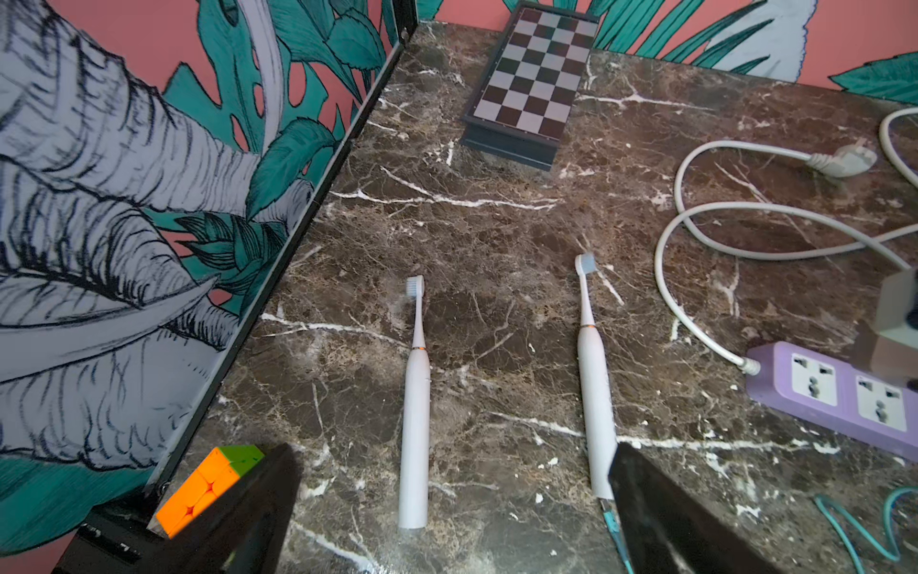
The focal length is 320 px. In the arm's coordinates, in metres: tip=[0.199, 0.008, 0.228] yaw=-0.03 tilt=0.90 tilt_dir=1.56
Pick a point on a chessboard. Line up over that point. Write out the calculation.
Chessboard: at (518, 110)
Where the gripper would land: (456, 443)
Error right in the picture ≈ 0.080 m
Error up in the picture ≈ 0.352 m
Picture right, in the arm's axes = (cos(yaw), sin(yaw)) = (cos(-0.03), sin(-0.03)) = (1.000, -0.030)
Picture up, in the arm's axes = (-sin(yaw), cos(yaw)) = (0.030, 1.000)
Move = error right × picture right + error up × picture up = 0.080 × (1.000, -0.030) + 0.352 × (0.030, 1.000) = (0.091, 0.350) m
New position = tip + move = (0.199, 0.008) + (0.091, 0.350) = (0.290, 0.358) m
Distance to move = √(0.091² + 0.350²) = 0.362 m
Lined up already (within 0.02 m)? 0.362 ≥ 0.02, so no
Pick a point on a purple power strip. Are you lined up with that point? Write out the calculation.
Purple power strip: at (770, 387)
Where the gripper would land: (456, 443)
Error right in the picture ≈ 0.275 m
Error up in the picture ≈ 0.041 m
Picture right, in the arm's axes = (cos(yaw), sin(yaw)) = (cos(-0.03), sin(-0.03)) = (1.000, -0.030)
Picture up, in the arm's axes = (-sin(yaw), cos(yaw)) = (0.030, 1.000)
Move = error right × picture right + error up × picture up = 0.275 × (1.000, -0.030) + 0.041 × (0.030, 1.000) = (0.276, 0.033) m
New position = tip + move = (0.199, 0.008) + (0.276, 0.033) = (0.475, 0.041) m
Distance to move = √(0.276² + 0.033²) = 0.278 m
Lined up (within 0.02 m)? 0.278 ≥ 0.02, so no
